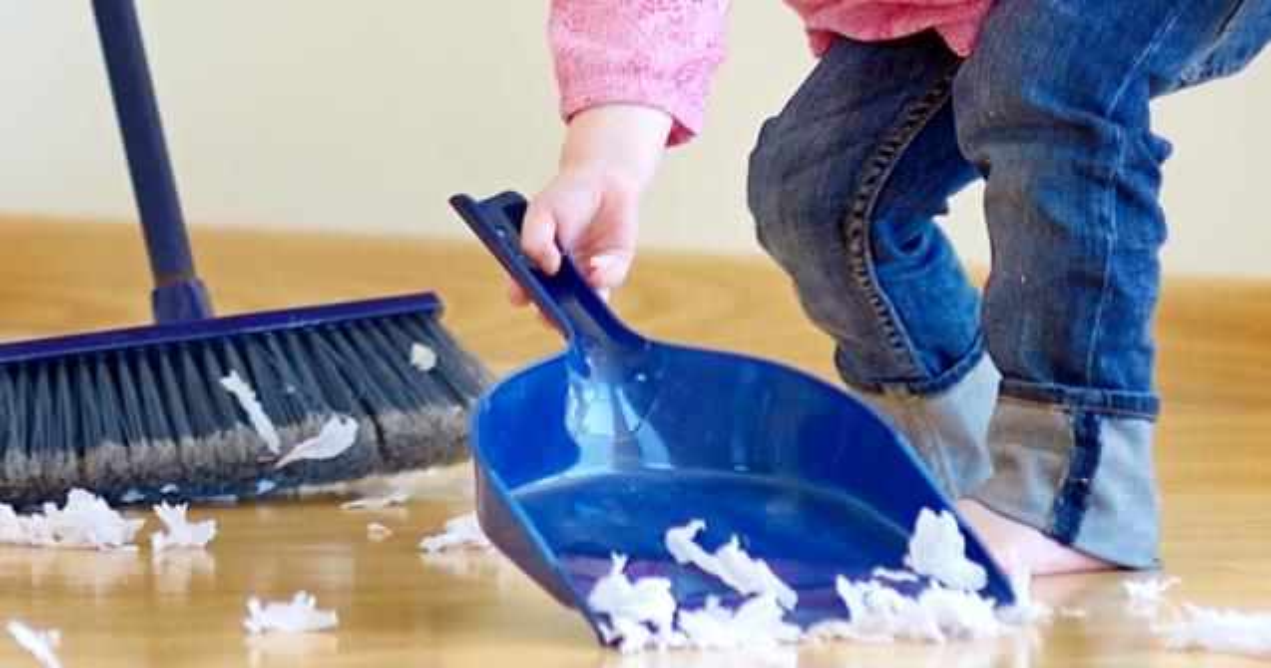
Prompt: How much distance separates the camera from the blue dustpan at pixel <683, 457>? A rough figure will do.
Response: 131 centimeters

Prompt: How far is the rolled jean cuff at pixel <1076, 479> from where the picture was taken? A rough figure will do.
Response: 135 centimeters

